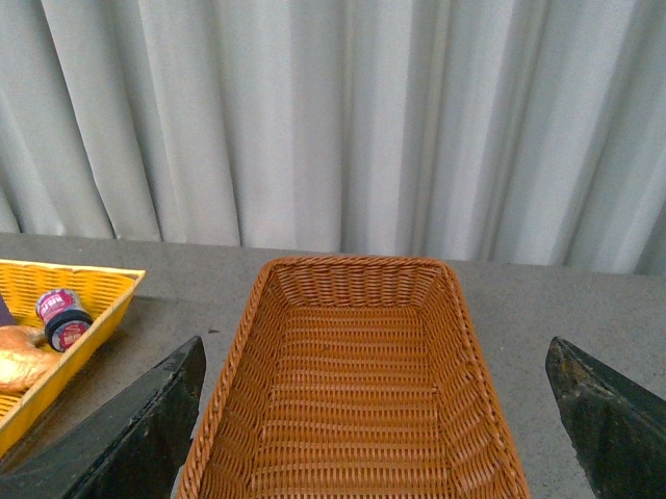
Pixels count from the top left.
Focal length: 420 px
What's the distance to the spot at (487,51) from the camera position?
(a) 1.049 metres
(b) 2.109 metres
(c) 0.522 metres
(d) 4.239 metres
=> (c)
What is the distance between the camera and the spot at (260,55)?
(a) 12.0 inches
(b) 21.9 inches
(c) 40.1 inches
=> (b)
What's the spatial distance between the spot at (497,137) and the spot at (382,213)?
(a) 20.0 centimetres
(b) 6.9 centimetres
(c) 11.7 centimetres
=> (a)
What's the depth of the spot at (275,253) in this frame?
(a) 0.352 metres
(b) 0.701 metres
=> (b)
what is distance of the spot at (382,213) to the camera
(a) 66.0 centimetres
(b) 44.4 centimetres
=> (a)
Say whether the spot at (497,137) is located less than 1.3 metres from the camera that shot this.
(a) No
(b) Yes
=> (b)
